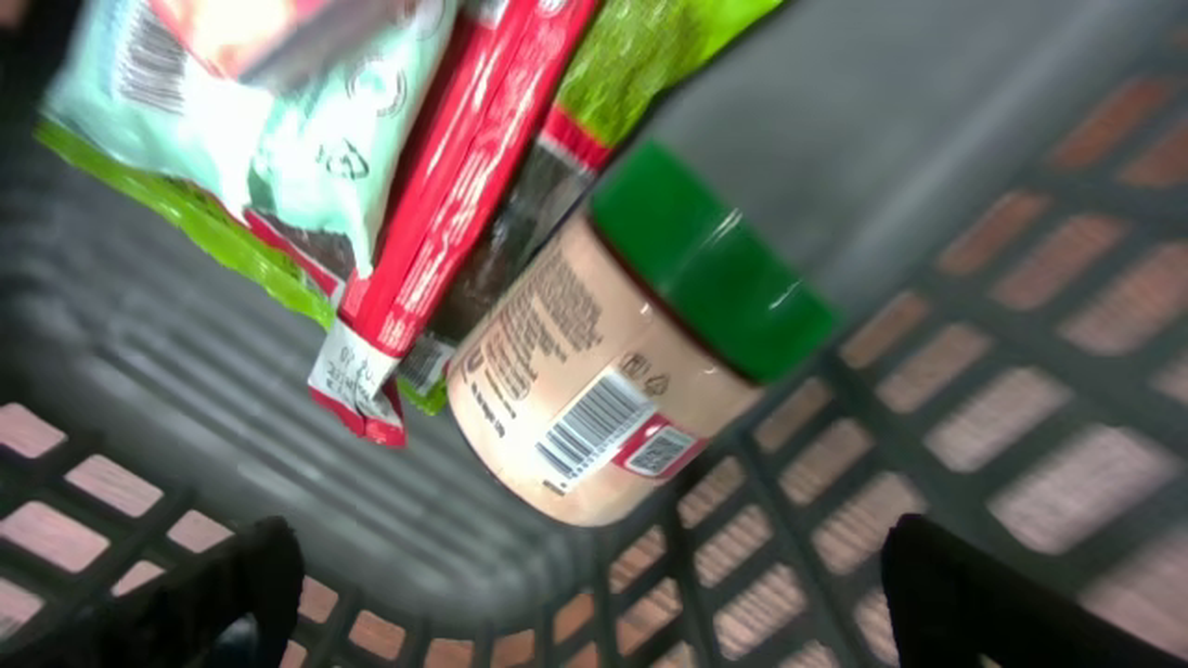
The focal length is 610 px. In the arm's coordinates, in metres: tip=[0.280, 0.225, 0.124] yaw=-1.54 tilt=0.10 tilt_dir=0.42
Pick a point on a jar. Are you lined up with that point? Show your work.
Jar: pixel (654, 318)
Spot straight below the gripper: (599, 418)
Error right in the picture ≈ 0.012 m
Error up in the picture ≈ 0.025 m
Picture right, in the arm's axes = (cos(yaw), sin(yaw)) = (cos(-1.54), sin(-1.54)) = (0.031, -1.000)
Picture up, in the arm's axes = (-sin(yaw), cos(yaw)) = (1.000, 0.031)
Move = error right × picture right + error up × picture up = 0.012 × (0.031, -1.000) + 0.025 × (1.000, 0.031) = (0.025, -0.011) m
Goal = tip + move = (0.280, 0.225) + (0.025, -0.011) = (0.305, 0.214) m
Length of the move = √(0.025² + (-0.011)²) = 0.027 m
Lined up (within 0.02 m)? 0.027 ≥ 0.02, so no
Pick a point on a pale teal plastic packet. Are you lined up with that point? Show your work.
Pale teal plastic packet: pixel (294, 154)
Spot straight below the gripper: (599, 418)
Error right in the picture ≈ -0.070 m
Error up in the picture ≈ 0.055 m
Picture right, in the arm's axes = (cos(yaw), sin(yaw)) = (cos(-1.54), sin(-1.54)) = (0.031, -1.000)
Picture up, in the arm's axes = (-sin(yaw), cos(yaw)) = (1.000, 0.031)
Move = error right × picture right + error up × picture up = -0.070 × (0.031, -1.000) + 0.055 × (1.000, 0.031) = (0.053, 0.072) m
Goal = tip + move = (0.280, 0.225) + (0.053, 0.072) = (0.333, 0.297) m
Length of the move = √(0.053² + 0.072²) = 0.089 m
Lined up (within 0.02 m)? 0.089 ≥ 0.02, so no
